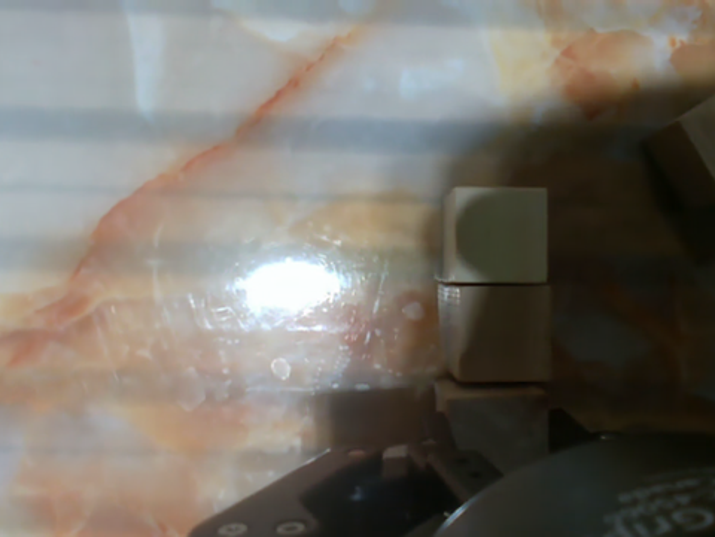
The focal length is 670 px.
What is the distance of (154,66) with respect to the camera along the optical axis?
24.1 cm

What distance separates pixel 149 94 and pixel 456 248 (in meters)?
0.121

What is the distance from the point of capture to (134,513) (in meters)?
0.237

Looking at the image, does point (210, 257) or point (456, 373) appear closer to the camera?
point (456, 373)

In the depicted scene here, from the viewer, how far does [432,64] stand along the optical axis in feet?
0.787

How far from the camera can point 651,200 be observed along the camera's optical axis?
23.8 cm

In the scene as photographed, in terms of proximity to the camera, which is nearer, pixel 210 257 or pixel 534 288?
pixel 534 288

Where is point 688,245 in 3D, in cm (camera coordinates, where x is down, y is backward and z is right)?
(-0.8, -23.8, 11.8)

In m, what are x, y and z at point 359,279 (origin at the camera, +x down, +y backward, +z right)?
(0.004, -0.238, 0.001)

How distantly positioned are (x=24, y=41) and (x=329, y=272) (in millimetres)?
134

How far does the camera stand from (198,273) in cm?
23.9

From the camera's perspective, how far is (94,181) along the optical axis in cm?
24.0

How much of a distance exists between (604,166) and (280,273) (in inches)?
4.78

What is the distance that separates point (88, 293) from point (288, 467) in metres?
0.092

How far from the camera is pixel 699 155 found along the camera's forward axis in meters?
0.209

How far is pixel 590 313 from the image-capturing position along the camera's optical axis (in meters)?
0.238

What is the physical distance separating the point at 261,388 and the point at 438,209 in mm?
89

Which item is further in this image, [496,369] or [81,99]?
[81,99]

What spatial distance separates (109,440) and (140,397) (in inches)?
0.72

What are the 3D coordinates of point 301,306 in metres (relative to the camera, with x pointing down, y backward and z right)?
(0.013, -0.238, -0.020)

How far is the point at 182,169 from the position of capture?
24.0 centimetres
